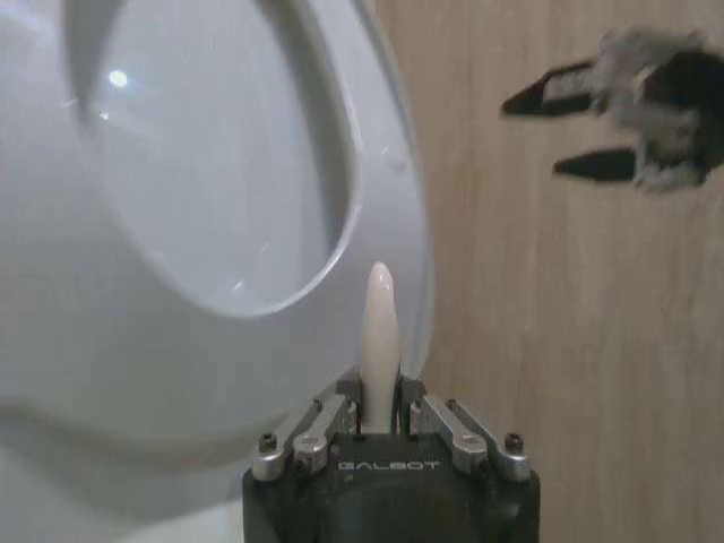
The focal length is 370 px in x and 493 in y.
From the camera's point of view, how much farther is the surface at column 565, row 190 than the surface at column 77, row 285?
40.0 centimetres.
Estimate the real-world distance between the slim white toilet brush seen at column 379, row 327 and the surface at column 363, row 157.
16.3 centimetres.
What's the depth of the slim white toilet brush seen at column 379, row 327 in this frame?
18.9 centimetres.
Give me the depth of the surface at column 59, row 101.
17.0 centimetres.
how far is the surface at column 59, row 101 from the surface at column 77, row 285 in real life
6.5 centimetres.
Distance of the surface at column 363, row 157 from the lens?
32.0 centimetres.
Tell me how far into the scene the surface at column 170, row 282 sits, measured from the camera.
20.8 centimetres.
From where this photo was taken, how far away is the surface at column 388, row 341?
18.8 centimetres.
